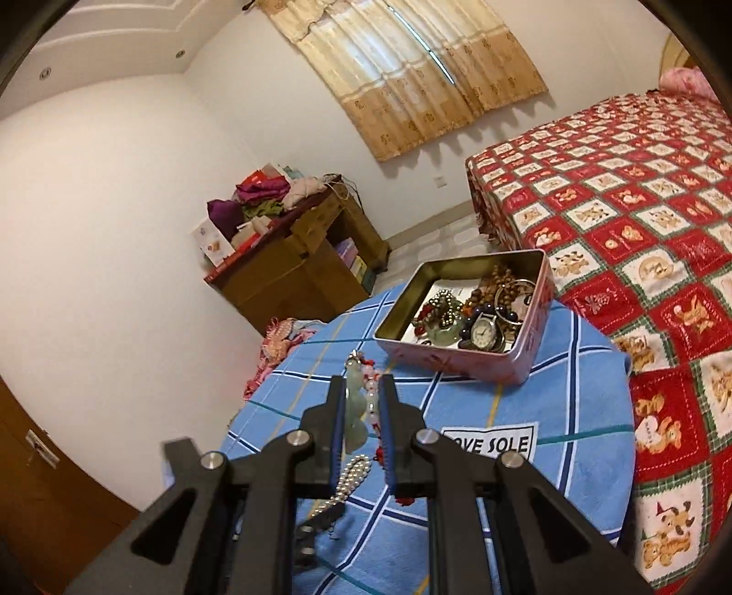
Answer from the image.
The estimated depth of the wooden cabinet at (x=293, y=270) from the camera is 130.6 centimetres.
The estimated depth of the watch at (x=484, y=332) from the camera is 27.8 centimetres.
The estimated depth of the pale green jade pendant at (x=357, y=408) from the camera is 11.8 centimetres.
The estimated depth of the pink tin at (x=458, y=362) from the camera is 26.5 centimetres.
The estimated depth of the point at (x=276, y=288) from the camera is 138.7 centimetres.
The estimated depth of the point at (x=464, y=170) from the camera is 184.9 centimetres.
